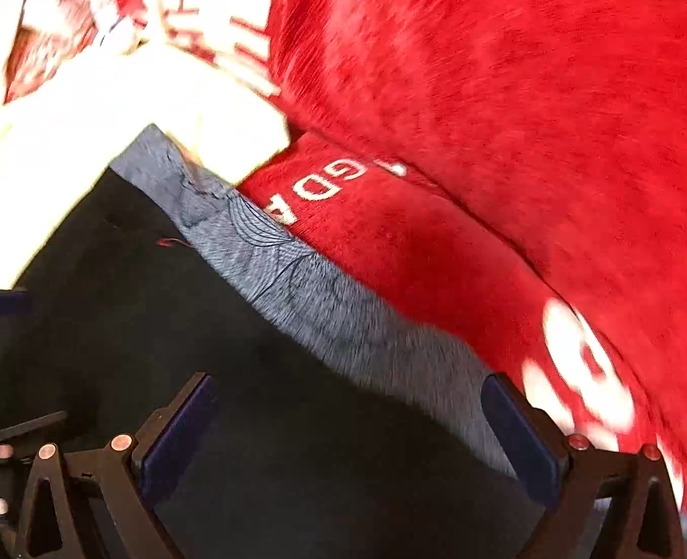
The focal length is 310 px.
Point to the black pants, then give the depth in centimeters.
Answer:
(154, 306), 15.5 centimeters

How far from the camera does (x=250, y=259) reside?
0.574 feet

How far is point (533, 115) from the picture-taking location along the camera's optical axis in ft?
0.341

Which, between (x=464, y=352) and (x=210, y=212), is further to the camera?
(x=210, y=212)

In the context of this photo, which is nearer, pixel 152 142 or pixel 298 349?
pixel 298 349

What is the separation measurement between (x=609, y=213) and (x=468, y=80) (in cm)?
8.9

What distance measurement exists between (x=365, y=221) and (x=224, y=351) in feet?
0.393

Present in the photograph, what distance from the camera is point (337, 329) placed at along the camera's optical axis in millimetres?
159

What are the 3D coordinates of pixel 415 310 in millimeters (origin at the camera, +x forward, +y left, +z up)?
(177, -42, -18)

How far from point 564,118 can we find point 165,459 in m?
0.186

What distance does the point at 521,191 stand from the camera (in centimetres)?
13.6

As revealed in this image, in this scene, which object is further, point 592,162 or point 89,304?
point 89,304

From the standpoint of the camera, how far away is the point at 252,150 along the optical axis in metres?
0.228

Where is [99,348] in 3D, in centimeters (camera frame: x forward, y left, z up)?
(14.0, 14.5, -4.0)

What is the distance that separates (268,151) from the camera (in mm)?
231

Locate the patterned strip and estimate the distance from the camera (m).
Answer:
(306, 285), 0.172 m

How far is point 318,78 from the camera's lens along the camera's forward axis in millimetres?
190

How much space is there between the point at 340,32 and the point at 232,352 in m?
0.198

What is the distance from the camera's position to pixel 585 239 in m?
0.119
